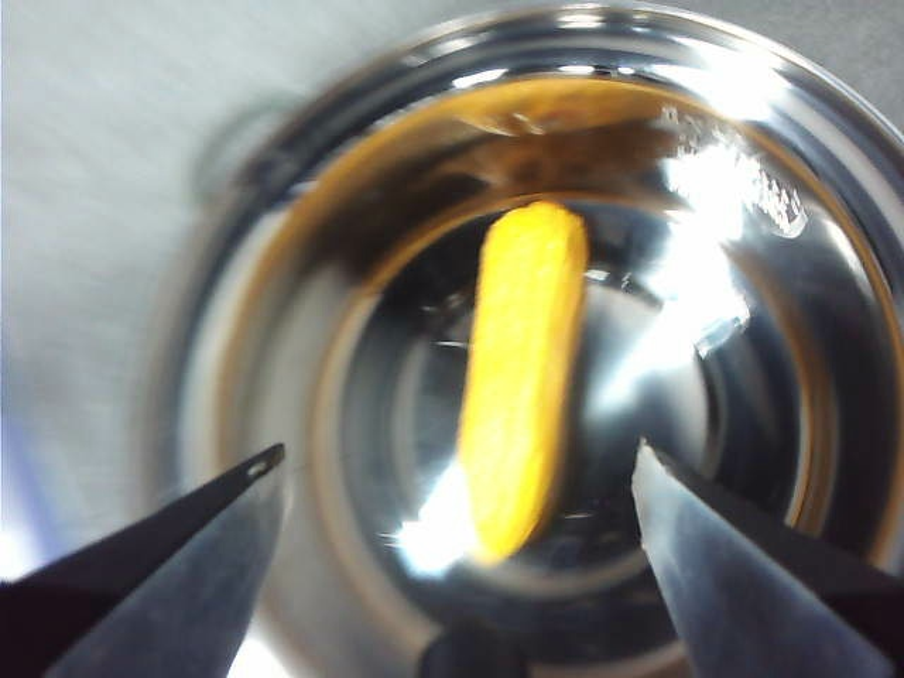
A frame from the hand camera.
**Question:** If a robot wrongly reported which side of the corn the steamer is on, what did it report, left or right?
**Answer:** left

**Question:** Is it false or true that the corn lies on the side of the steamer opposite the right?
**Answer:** true

